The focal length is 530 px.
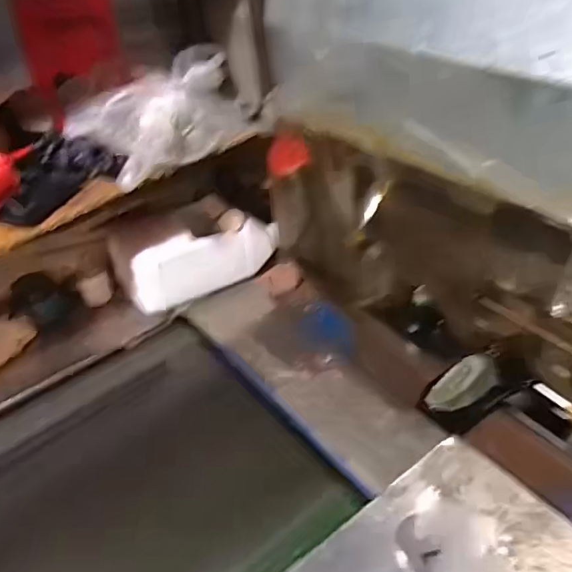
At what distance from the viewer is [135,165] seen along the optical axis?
27.86 inches

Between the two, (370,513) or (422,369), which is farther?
(422,369)

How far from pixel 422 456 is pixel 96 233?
68.2 cm

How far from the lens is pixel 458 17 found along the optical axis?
53.4 cm

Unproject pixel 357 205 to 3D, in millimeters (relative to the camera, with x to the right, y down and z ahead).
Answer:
(107, -120, 788)

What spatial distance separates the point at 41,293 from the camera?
3.133 feet

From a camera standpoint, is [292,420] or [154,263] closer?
[292,420]

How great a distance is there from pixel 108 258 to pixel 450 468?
70.0 cm

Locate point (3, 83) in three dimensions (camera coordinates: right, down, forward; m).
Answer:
(-0.469, -0.337, 0.871)

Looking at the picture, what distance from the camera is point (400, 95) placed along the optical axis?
62.7 centimetres

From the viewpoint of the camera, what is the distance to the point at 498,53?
1.663ft

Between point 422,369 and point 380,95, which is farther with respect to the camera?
point 422,369

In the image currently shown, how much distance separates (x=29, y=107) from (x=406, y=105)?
0.564 meters

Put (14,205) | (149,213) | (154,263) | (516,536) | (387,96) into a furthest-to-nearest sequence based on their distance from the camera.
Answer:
(149,213)
(154,263)
(14,205)
(387,96)
(516,536)

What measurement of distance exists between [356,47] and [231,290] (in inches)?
19.88

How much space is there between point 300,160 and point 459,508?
55.0cm

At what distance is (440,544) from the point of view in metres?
0.572

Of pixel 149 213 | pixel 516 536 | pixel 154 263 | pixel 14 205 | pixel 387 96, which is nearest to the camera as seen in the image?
pixel 516 536

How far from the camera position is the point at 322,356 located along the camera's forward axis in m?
0.820

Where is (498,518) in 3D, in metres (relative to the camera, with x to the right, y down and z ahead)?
(0.236, 0.259, 0.586)

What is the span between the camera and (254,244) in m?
0.972

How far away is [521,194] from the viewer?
574 millimetres

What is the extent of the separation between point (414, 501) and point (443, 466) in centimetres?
6.0
